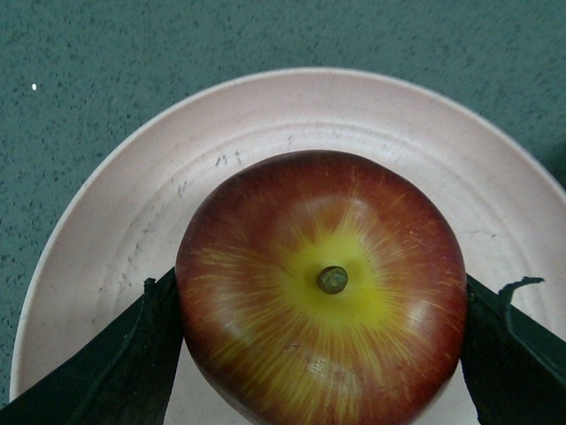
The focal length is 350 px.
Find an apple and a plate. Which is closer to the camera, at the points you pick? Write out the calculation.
Apple: at (319, 266), depth ≈ 7.8 cm
Plate: at (118, 232), depth ≈ 14.4 cm
Depths: 7.8 < 14.4
Closer: apple
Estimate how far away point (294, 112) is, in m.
0.165
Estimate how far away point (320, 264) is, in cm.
7.8
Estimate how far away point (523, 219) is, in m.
0.155
